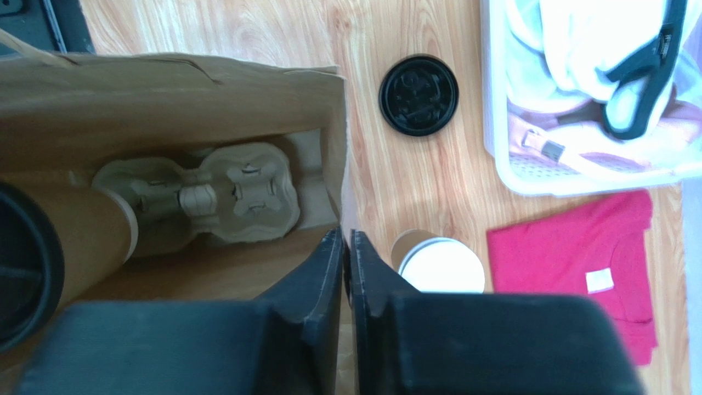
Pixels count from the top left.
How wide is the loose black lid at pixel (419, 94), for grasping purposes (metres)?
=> Approx. 0.093 metres
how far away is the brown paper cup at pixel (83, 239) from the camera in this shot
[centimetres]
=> Approx. 20.2 centimetres
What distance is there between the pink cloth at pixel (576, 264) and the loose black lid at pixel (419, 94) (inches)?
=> Approx. 12.3 inches
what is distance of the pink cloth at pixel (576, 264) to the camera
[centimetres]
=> Approx. 47.1 centimetres
